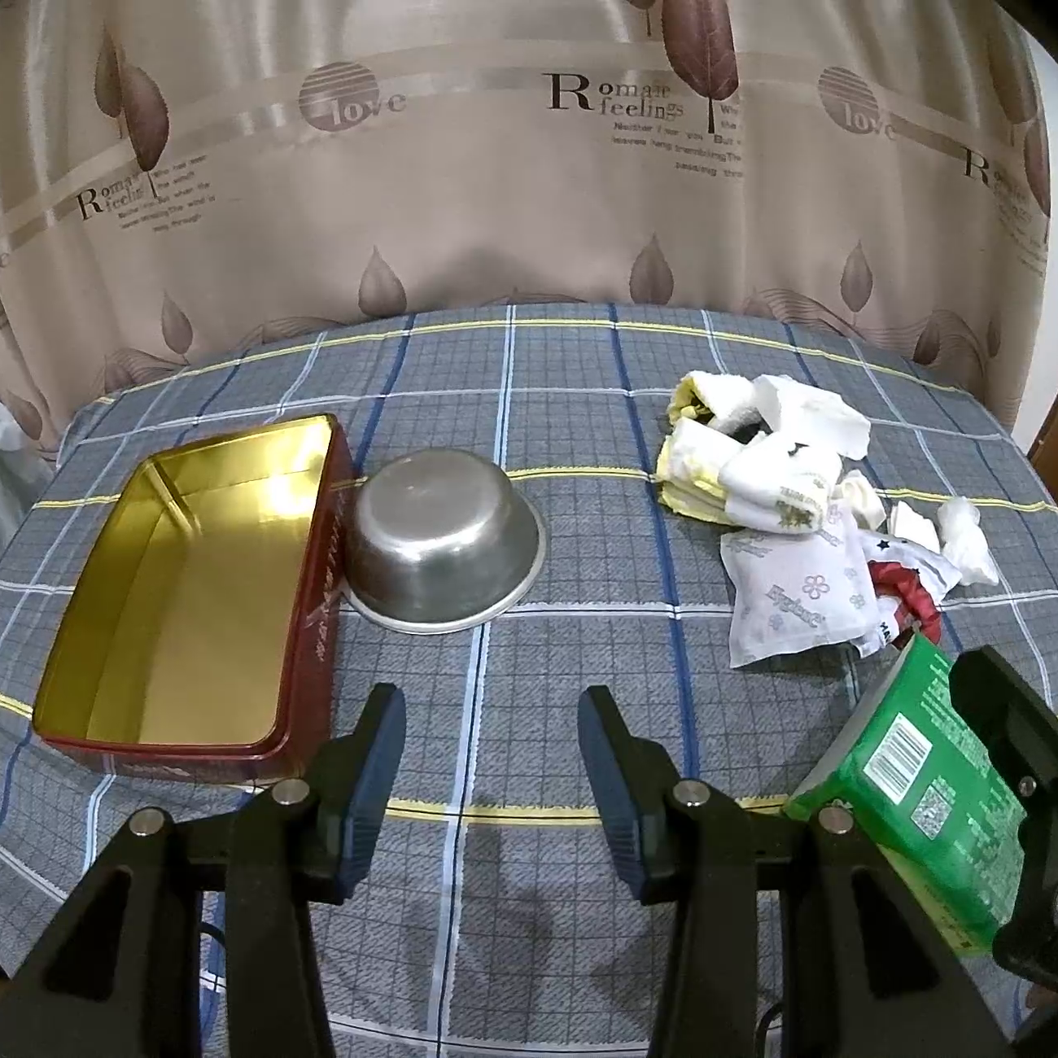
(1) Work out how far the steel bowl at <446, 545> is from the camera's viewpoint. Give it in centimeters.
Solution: 25.0
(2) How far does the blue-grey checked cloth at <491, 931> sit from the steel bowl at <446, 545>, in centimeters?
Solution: 18.2
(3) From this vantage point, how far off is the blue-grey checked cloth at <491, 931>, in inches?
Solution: 6.4
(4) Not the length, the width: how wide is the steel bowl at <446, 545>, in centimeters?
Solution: 11.3
